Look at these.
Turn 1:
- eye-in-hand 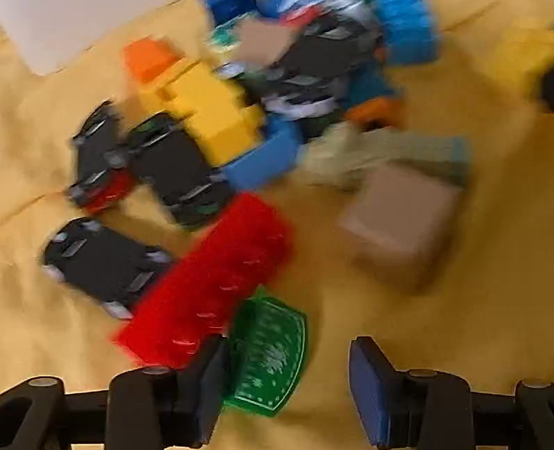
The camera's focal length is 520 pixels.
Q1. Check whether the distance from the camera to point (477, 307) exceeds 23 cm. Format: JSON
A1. {"result": false}

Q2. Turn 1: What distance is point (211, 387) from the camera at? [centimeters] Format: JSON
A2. {"result_cm": 11.3}

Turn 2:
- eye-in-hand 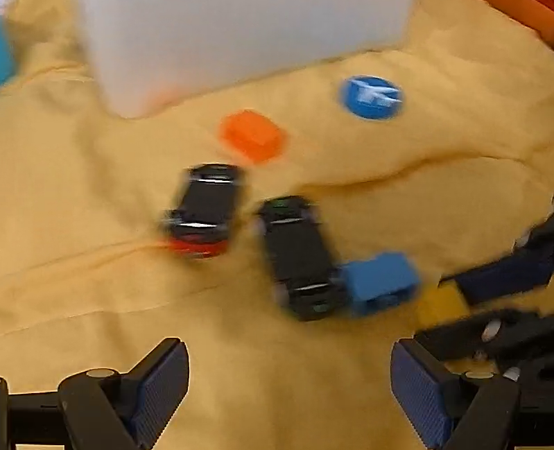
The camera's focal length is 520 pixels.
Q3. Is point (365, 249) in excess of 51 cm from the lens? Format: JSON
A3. {"result": false}

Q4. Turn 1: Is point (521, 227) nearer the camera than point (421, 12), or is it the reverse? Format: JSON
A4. {"result": "point (521, 227)"}

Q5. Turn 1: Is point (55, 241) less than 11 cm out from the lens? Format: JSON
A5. {"result": false}

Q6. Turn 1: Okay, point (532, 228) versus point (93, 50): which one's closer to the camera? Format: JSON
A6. {"result": "point (532, 228)"}

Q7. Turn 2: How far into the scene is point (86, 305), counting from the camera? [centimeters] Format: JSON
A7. {"result_cm": 21.3}

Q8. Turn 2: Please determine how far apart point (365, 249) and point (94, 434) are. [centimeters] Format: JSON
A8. {"result_cm": 18.2}

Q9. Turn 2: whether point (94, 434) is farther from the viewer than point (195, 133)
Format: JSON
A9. {"result": false}

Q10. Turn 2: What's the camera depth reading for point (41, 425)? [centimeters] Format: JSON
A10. {"result_cm": 8.4}

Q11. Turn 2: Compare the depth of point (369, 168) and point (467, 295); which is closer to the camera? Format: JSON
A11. {"result": "point (467, 295)"}

